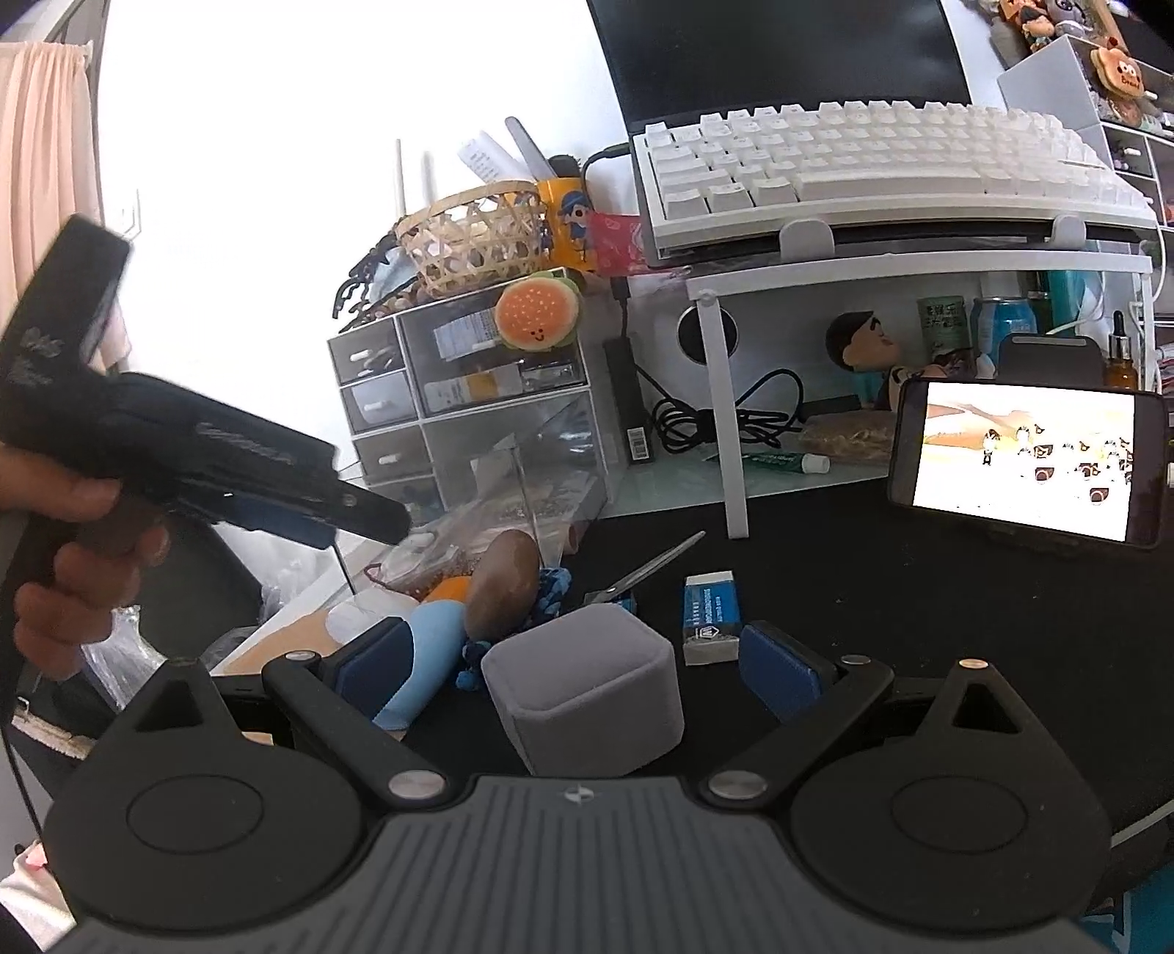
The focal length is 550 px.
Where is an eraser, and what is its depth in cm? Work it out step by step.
Pixel: (708, 605)
Edge pixels: (681, 621), (741, 615)
Apparent size = sqrt((741 - 681)^2 + (621 - 615)^2) = 60 px
Real size ≈ 2.5 cm
Depth = focal length * real size / apparent size = 550 * 2.5 / 60 = 22.9 cm
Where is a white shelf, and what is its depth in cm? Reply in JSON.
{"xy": [916, 263], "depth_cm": 22.2}
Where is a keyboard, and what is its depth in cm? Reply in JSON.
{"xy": [865, 161], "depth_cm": 22.2}
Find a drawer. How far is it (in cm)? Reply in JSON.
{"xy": [471, 448], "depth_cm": 43.0}
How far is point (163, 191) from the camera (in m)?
0.55
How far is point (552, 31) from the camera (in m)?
0.41
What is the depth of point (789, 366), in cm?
50.0
